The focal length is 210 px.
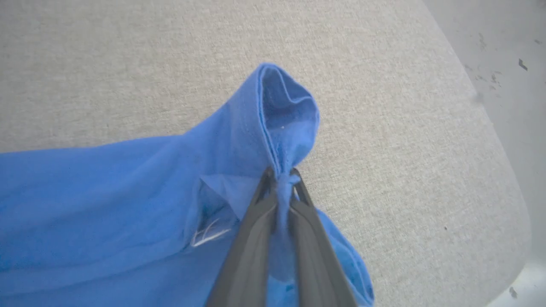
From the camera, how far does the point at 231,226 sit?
134 millimetres

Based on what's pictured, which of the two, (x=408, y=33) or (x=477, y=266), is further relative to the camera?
(x=408, y=33)

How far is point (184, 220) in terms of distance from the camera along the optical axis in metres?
0.134

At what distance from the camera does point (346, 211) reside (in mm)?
156

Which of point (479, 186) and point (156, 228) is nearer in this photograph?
point (156, 228)

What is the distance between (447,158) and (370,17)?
15.4 cm

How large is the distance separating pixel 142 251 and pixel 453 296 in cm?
23.0

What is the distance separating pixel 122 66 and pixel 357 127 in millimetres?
182

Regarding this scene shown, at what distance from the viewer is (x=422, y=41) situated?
21.0 cm

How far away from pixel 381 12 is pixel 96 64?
261mm

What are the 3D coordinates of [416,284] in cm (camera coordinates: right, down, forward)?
(10.9, 9.8, 15.4)

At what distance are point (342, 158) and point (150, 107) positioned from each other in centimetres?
14.4

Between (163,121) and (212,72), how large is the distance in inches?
2.01

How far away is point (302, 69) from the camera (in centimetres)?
17.1

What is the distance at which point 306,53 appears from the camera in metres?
0.176

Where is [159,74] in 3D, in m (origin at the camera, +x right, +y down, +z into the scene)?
(-0.081, -0.057, 0.149)

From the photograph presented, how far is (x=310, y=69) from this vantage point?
17.3cm

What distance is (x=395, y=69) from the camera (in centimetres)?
19.1

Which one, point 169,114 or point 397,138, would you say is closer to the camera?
point 169,114

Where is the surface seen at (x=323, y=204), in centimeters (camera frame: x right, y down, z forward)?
(3.8, 3.8, 15.4)

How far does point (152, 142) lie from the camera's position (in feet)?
0.454

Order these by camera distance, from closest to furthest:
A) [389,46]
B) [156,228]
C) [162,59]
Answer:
[156,228] < [162,59] < [389,46]

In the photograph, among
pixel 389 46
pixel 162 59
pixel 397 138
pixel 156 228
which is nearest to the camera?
pixel 156 228
